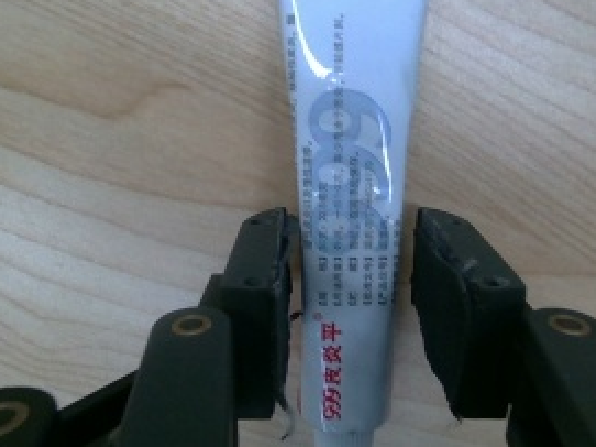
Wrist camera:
Query: Need the closer of the point at <379, 9> and the point at <155, 293> to the camera.
Result: the point at <379, 9>
Query: Depth of the thin white tube at <352, 179> from the viewer? A rough figure will do.
Result: 8 cm
Query: Which sits closer to the camera, the point at <144, 62> or the point at <416, 423>, in this frame?
Result: the point at <144, 62>
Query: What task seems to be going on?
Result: The gripper seems to be picking up or putting down a tube.
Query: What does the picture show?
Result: A white tube with red and dark printed text lies on a light wood-grain surface between two black gripper fingers.
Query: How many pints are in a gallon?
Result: Eight pints
